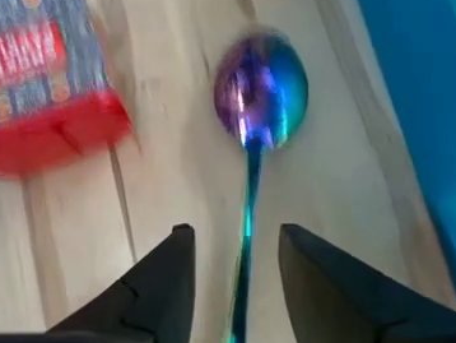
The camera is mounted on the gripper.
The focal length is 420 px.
> Between the red-and-blue snack box at pixel <19, 59> and the image centre, which has the smaller pixel x-coordinate, the centre or the object?
the object
> Would you need to subtract from the red-and-blue snack box at pixel <19, 59>'s x-coordinate to reach the centre's x?
no
